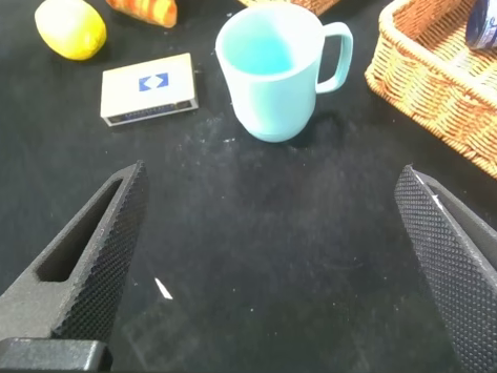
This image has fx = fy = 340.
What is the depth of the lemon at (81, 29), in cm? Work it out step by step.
Physical size ≈ 7.0 cm
Endpoints: (38, 29), (105, 29)
Size in the image = 105 - 38 = 67 px
Depth = focal length · physical size / size in the image = 340 · 7.0 / 67 = 35.5 cm
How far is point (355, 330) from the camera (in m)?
0.25
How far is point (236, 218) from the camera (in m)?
0.30
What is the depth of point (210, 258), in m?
0.29
